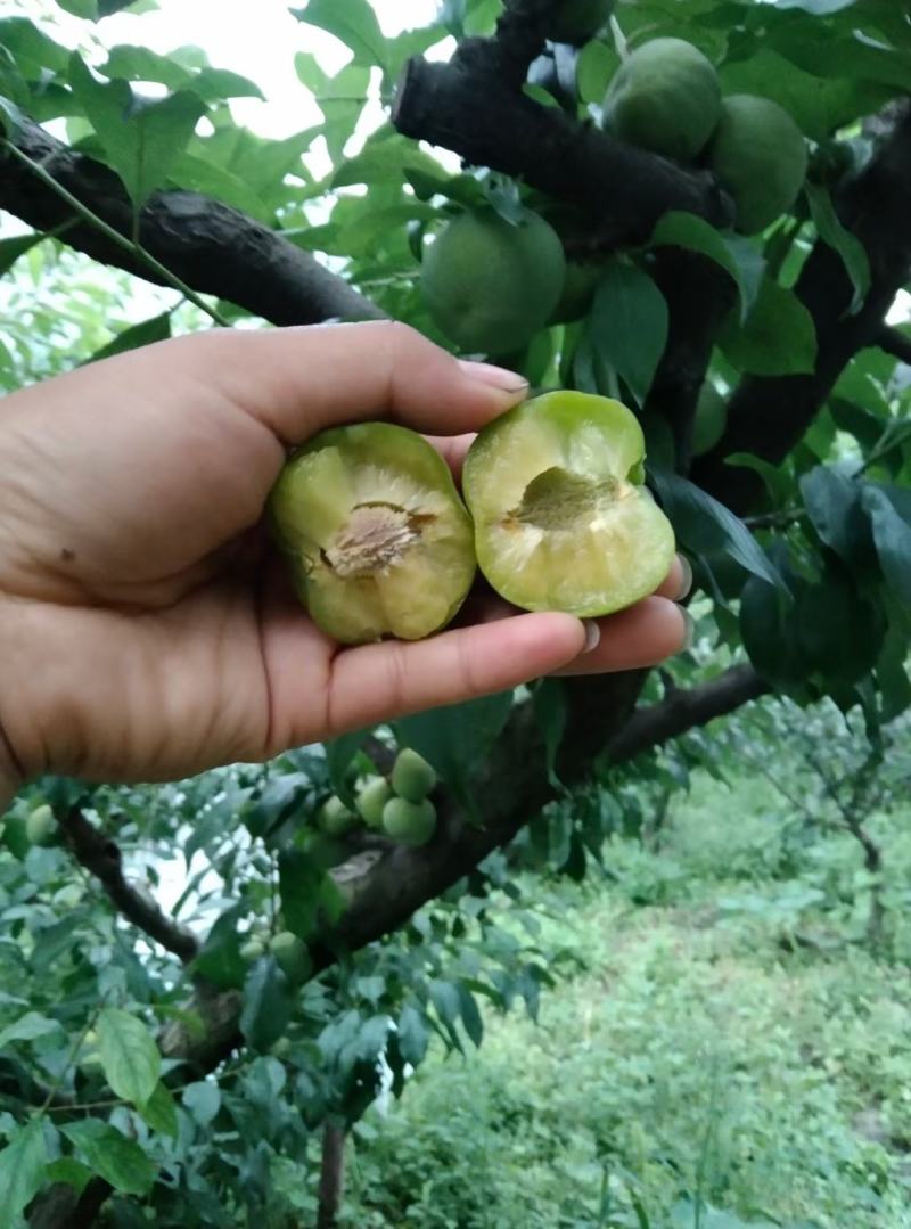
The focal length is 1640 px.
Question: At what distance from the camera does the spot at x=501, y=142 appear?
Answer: 30.0 cm from the camera.

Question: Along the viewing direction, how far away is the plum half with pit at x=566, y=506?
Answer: Roughly 32.5 cm.

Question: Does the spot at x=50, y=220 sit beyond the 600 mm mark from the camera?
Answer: nope

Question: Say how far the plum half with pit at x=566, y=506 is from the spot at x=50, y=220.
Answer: I'd say 11.8 cm.

